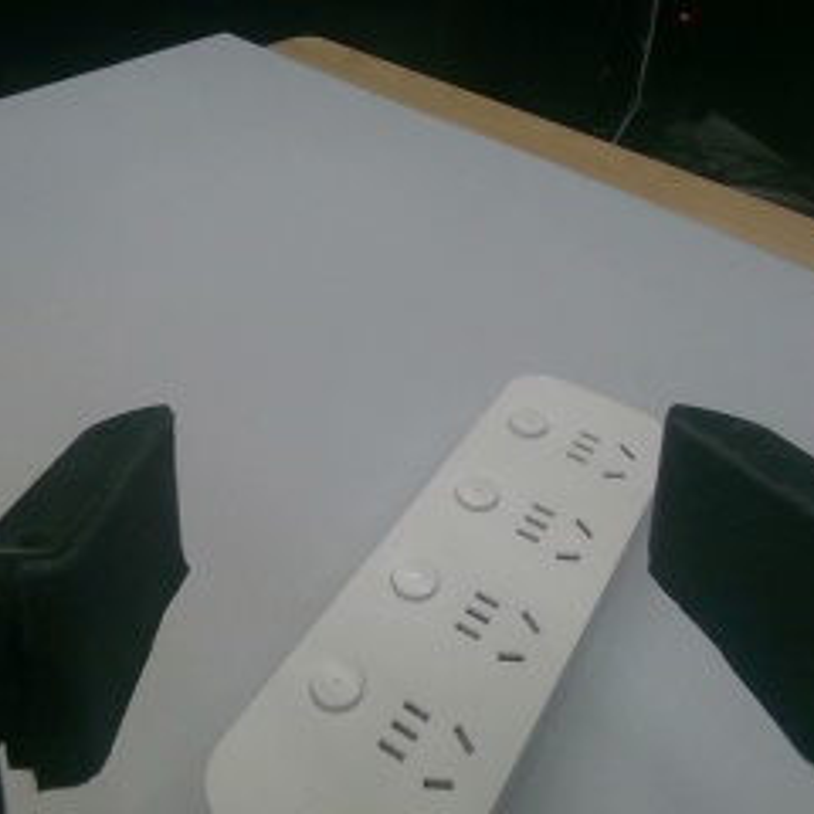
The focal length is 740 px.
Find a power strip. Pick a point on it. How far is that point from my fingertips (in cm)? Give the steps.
Where the fingertips would meet: at (392, 449), depth ≈ 11.2 cm
Power strip: at (388, 720), depth ≈ 19.7 cm
Ahead = object depth − fingertip depth = 19.7 − 11.2 = 8.5 cm
Right of the fingertips ≈ 0.6 cm
Down from the fingertips ≈ 7.8 cm
Distance = √(ahead² + right² + down²) = √(8.5² + 0.6² + 7.8²) = 11.6 cm
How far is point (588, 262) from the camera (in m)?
0.423
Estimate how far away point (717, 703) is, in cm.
23.5
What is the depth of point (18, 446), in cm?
31.5
